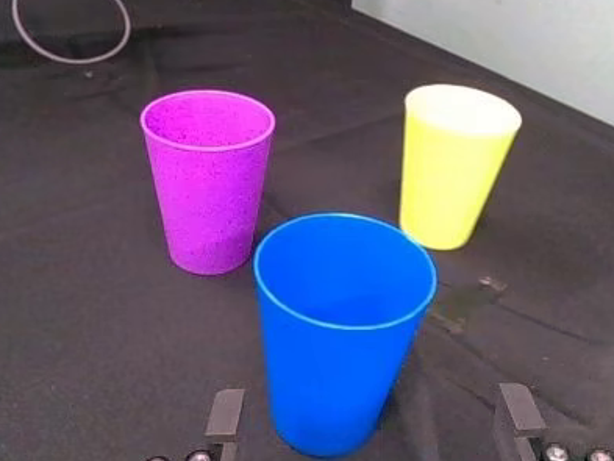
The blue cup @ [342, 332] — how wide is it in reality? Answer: I'd estimate 2.3 in.
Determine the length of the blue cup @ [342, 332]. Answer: That's around 3.5 in.
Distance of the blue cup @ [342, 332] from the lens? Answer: The camera is 7.5 in from the blue cup @ [342, 332].
